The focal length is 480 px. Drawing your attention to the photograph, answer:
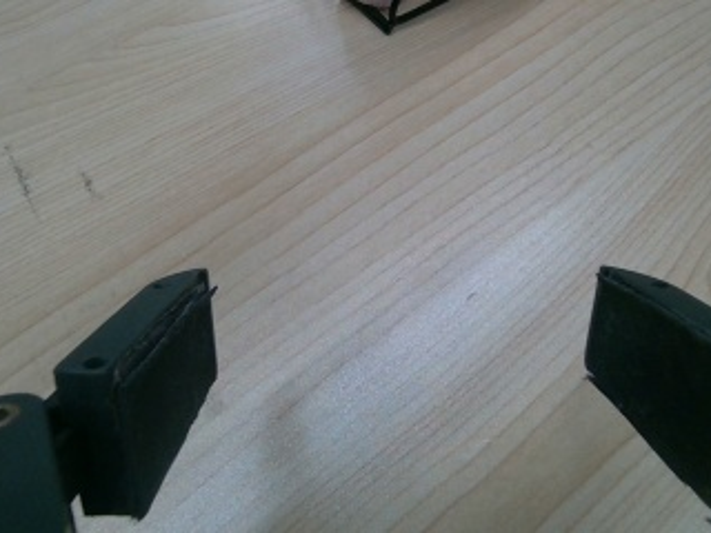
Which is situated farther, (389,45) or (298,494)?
(389,45)

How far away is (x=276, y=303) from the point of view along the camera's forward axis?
0.504 feet

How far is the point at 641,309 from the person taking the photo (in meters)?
0.09

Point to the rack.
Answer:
(392,12)

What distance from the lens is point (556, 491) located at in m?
0.13

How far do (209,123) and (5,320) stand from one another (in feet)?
0.33

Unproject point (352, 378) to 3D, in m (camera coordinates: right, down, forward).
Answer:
(-0.001, 0.033, 0.143)

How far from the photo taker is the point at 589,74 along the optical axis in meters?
0.20

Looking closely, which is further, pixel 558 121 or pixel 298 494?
pixel 558 121

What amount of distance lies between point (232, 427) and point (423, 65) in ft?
0.52

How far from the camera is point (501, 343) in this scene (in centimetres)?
14.7

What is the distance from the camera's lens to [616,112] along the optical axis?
0.19m

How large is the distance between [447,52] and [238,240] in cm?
12.1

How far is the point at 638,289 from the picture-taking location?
0.09 meters

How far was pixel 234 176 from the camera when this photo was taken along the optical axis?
0.580ft

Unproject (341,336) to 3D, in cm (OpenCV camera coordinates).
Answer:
(-0.5, 2.2, 14.8)

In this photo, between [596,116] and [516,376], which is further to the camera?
[596,116]

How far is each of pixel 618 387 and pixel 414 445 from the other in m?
0.06
